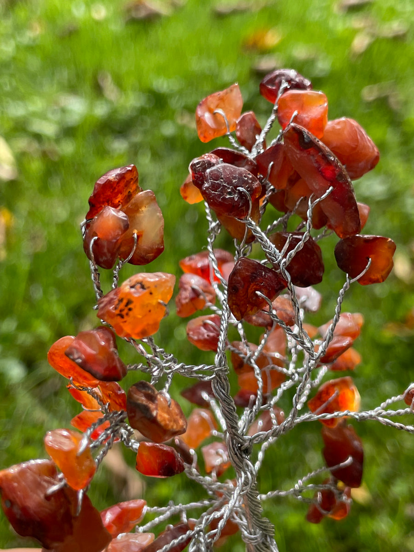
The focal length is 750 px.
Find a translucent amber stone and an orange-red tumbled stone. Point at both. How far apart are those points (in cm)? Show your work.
Translucent amber stone: at (324, 178), depth: about 9.6 cm
Orange-red tumbled stone: at (137, 304), depth: about 9.1 cm
Gap across the image: about 2.8 cm
Depth gap = 9.6 - 9.1 = 0.5 cm
Total distance = sqrt(gap across the image^2 + depth gap^2) = sqrt(2.8^2 + 0.5^2) = 2.8 cm
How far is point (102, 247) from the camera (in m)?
0.093
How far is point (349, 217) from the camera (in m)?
0.099
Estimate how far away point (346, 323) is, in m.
0.119
